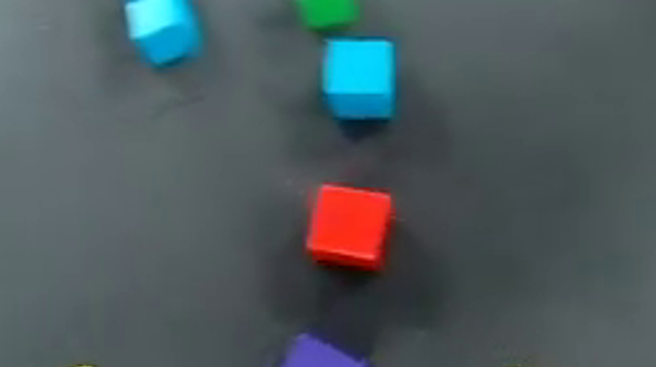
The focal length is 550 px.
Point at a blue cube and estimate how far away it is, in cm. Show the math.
Position in the image: (360, 87)
Edge pixels: (359, 40), (359, 118)
Size in the image = 118 - 40 = 78 px
Real size ≈ 3.9 cm
Distance = focal length × real size / size in the image = 550 × 3.9 / 78 = 27.5 cm
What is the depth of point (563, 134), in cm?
25.9
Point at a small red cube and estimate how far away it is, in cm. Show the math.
Position in the image: (350, 217)
Edge pixels: (310, 220), (387, 233)
Size in the image = √((387 - 310)² + (233 - 220)²) = 78 px
Real size ≈ 3.4 cm
Distance = focal length × real size / size in the image = 550 × 3.4 / 78 = 24.0 cm
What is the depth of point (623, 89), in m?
0.259
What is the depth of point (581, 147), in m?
0.255
